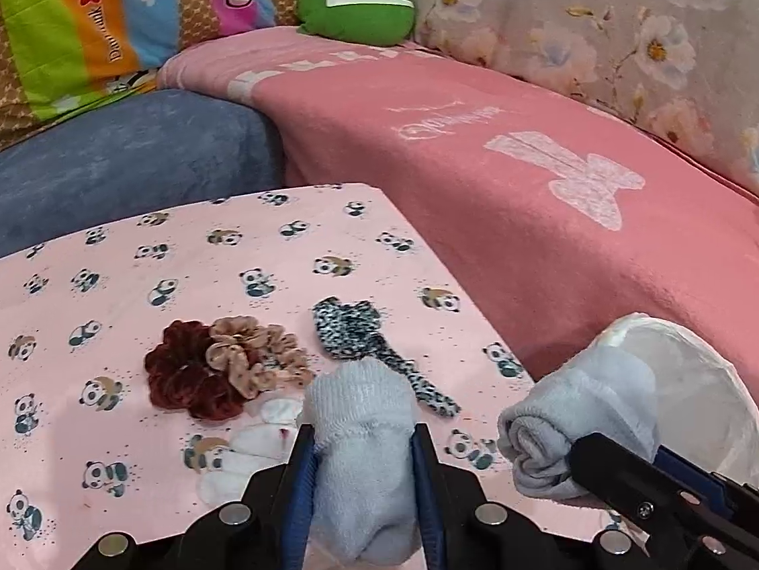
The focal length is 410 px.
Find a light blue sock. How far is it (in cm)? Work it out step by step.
Pixel: (362, 407)
Edge pixels: (319, 462), (411, 461)
Size in the image = sqrt((411 - 319)^2 + (462 - 461)^2) = 92 px
True size ≈ 2.4 cm
Distance from the camera = focal length * true size / size in the image = 410 * 2.4 / 92 = 10.7 cm
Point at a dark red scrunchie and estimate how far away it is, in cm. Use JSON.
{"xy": [183, 380], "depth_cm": 25.0}
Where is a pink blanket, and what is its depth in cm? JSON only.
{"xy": [567, 222], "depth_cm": 42.0}
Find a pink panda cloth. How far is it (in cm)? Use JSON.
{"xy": [19, 441], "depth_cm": 21.8}
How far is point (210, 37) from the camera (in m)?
0.801
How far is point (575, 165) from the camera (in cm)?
52.7
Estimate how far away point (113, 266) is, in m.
0.345
